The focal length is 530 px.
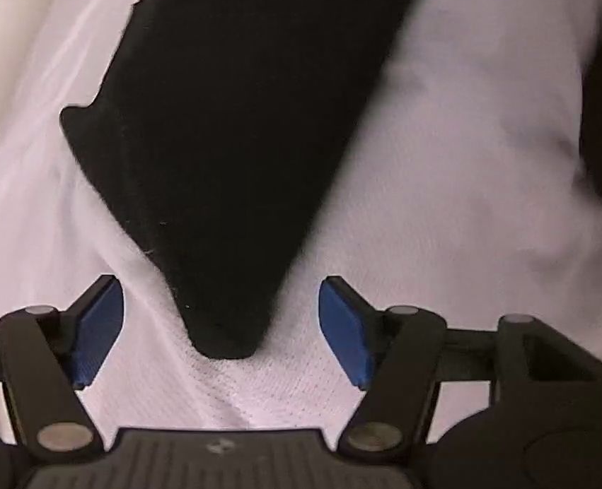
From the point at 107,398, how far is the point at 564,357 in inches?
9.66

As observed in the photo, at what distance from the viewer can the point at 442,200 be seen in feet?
0.611

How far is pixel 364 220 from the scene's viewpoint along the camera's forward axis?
0.194m

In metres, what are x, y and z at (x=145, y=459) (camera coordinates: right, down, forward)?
(-0.018, 0.027, 0.060)

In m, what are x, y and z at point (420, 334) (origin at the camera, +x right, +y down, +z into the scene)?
(0.023, 0.017, 0.097)

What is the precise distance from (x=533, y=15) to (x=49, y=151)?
62.7cm

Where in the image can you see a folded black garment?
(269, 46)

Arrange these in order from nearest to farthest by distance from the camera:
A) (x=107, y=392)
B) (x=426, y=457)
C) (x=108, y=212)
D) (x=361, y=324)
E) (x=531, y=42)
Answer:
(x=426, y=457) → (x=361, y=324) → (x=531, y=42) → (x=107, y=392) → (x=108, y=212)

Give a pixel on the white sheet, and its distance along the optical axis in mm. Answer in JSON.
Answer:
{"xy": [503, 103], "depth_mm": 184}

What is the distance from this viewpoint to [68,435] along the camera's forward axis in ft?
0.204

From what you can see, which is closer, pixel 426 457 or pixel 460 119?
pixel 426 457

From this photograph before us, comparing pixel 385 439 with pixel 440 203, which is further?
pixel 440 203

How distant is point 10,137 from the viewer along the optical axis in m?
0.747

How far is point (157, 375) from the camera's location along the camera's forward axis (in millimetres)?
239

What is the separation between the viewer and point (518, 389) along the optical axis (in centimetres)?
7.5

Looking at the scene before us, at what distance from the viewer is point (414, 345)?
93mm

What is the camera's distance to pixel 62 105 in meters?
0.682

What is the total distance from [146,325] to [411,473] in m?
0.218

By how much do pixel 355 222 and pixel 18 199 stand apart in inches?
25.22
